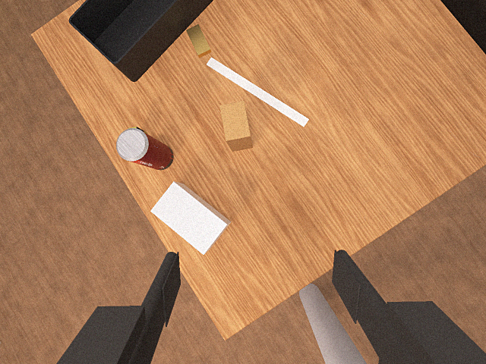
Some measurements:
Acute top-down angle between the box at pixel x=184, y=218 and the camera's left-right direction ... 38°
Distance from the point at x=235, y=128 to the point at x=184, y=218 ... 180 mm
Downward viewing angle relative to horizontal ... 84°
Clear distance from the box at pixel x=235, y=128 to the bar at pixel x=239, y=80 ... 46 mm
